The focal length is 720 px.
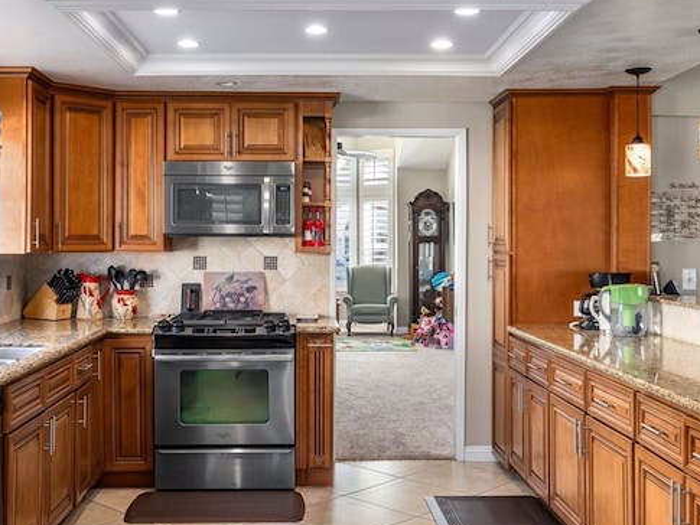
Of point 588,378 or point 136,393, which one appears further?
point 136,393

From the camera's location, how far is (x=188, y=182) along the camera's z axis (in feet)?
14.3

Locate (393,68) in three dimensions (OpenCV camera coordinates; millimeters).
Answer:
(240, -1079, 3977)

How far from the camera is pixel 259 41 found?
361cm

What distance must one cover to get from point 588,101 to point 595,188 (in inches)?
20.5

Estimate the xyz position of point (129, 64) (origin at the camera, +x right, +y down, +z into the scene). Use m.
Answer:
(-1.16, -1.05, 3.74)

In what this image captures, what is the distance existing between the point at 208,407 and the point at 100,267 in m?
1.28

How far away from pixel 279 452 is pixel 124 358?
1029mm

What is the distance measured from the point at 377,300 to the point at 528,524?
6.86m

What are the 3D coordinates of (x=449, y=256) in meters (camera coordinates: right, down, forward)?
(1.44, -0.09, 10.41)

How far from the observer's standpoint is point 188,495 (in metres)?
3.99

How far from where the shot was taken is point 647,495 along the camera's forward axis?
101 inches

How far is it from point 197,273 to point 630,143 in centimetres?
280

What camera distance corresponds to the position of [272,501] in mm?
3917

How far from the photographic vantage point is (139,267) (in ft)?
15.3

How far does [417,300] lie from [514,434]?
6278mm

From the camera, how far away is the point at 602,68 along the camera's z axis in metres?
3.83

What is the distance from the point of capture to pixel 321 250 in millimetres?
4594

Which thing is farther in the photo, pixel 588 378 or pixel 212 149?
pixel 212 149

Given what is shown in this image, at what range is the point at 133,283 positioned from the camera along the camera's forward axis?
15.1ft
